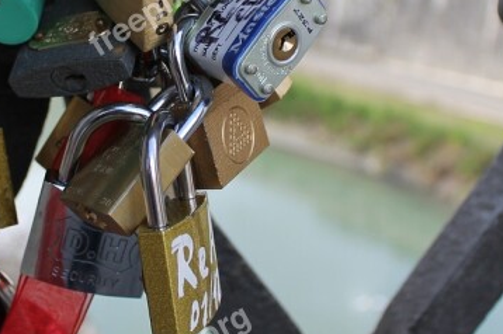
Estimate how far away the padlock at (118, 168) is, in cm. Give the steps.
Endpoints: (206, 82), (74, 213)
Physical size ≈ 6.1 cm
Size in the image = sqrt((206 - 74)^2 + (213 - 82)^2) = 186 px
Focal length ≈ 930 px
Distance from the camera = focal length * physical size / size in the image = 930 * 6.1 / 186 = 30.5 cm
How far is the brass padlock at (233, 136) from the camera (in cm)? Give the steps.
Endpoints: (225, 82), (224, 187)
Physical size ≈ 3.7 cm
Size in the image = sqrt((225 - 224)^2 + (187 - 82)^2) = 105 px
Distance from the camera = focal length * physical size / size in the image = 930 * 3.7 / 105 = 32.8 cm
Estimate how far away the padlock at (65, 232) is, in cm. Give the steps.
Endpoints: (111, 118), (126, 298)
Physical size ≈ 6.4 cm
Size in the image = sqrt((126 - 111)^2 + (298 - 118)^2) = 181 px
Distance from the camera = focal length * physical size / size in the image = 930 * 6.4 / 181 = 32.9 cm
